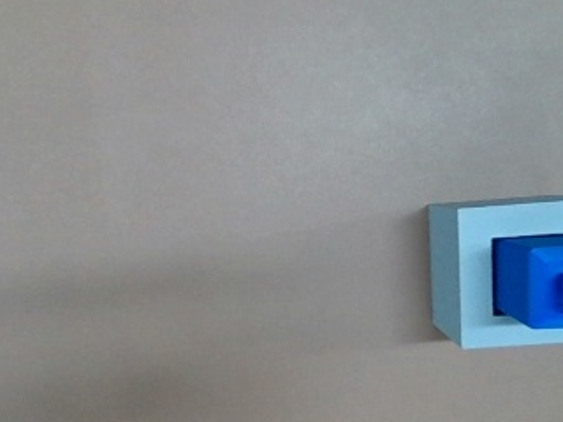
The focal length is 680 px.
Operator: i need the depth for the spot at pixel <57, 13>
Robot: 50.2 centimeters
Operator: What's the distance to the spot at pixel <252, 298> from the camera position?
Robot: 51.5 centimeters
Operator: I'd like the distance from the camera to the spot at pixel <472, 6>.
Robot: 50.9 centimeters
